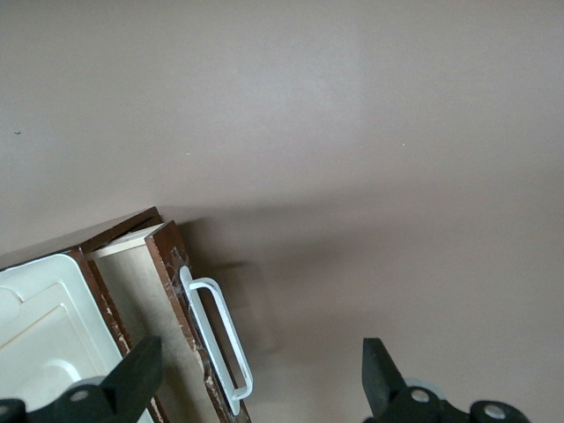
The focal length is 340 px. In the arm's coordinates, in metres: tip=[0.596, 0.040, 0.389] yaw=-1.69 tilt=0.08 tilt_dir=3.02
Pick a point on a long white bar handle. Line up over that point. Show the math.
Long white bar handle: pixel (190, 285)
Going straight down, the gripper lands at: (275, 190)
Error right in the picture ≈ -0.098 m
Error up in the picture ≈ -0.086 m
Picture right, in the arm's axes = (cos(yaw), sin(yaw)) = (cos(-1.69), sin(-1.69)) = (-0.119, -0.993)
Picture up, in the arm's axes = (-sin(yaw), cos(yaw)) = (0.993, -0.119)
Move = error right · picture right + error up · picture up = -0.098 · (-0.119, -0.993) + (-0.086) · (0.993, -0.119) = (-0.074, 0.108) m
New position = tip + move = (0.596, 0.040) + (-0.074, 0.108) = (0.522, 0.148) m
Distance to move = √((-0.074)² + 0.108²) = 0.131 m
Lined up before the move (within 0.02 m)? 0.131 ≥ 0.02, so no
